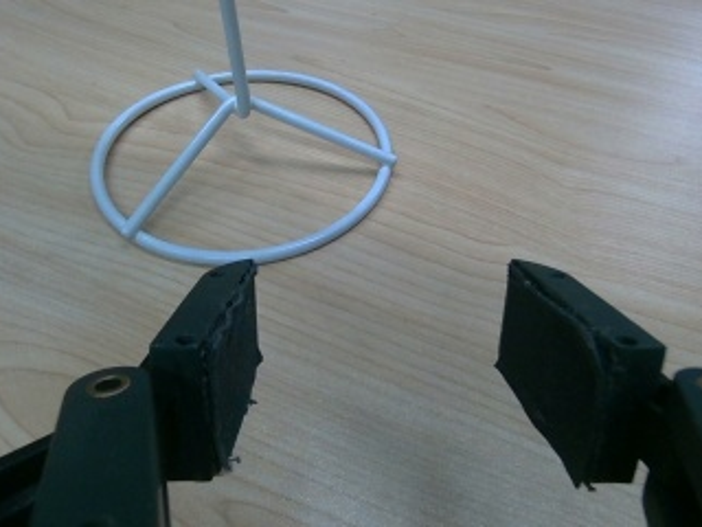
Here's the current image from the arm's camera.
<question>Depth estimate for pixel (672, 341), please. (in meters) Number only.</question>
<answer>0.166</answer>
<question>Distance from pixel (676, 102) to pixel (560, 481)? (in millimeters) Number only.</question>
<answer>229</answer>
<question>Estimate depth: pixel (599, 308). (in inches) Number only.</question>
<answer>3.1</answer>
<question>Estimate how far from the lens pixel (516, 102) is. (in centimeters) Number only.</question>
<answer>25.7</answer>
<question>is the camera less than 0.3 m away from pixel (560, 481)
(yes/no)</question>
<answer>Yes.</answer>
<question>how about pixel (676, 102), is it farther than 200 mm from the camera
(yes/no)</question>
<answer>Yes.</answer>
